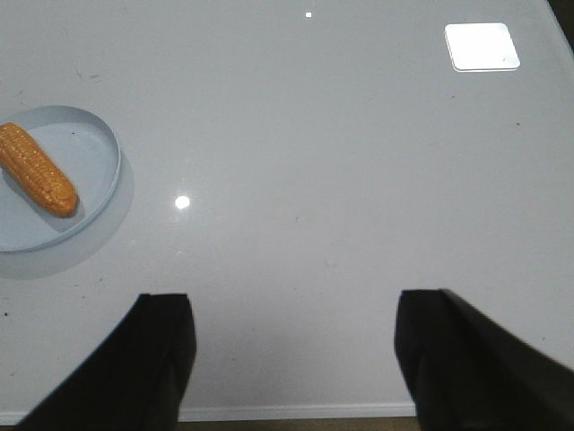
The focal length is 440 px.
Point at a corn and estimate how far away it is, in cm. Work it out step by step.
Pixel: (24, 161)
Edge pixels: (20, 185), (48, 158)
Span in pixels = √((48 − 20)² + (185 − 158)²) = 39 px
True span ≈ 3.8 cm
Depth = focal length × true span / span in pixels = 440 × 3.8 / 39 = 42.9 cm
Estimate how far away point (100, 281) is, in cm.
43.0
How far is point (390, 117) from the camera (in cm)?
52.1
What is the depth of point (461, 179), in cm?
47.6
